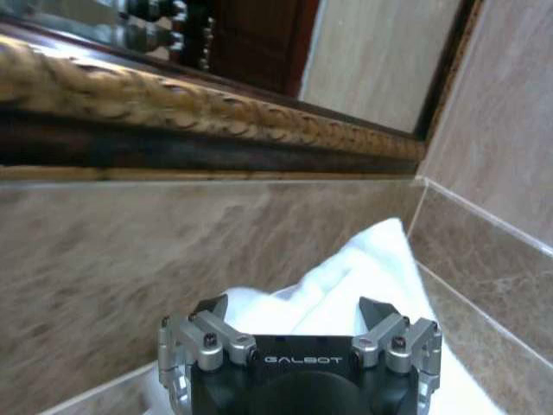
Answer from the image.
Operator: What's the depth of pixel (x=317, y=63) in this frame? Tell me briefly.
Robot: About 0.677 m from the camera.
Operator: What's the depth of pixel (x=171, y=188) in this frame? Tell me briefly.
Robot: About 0.184 m from the camera.
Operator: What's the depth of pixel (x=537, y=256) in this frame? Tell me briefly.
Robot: About 0.415 m from the camera.
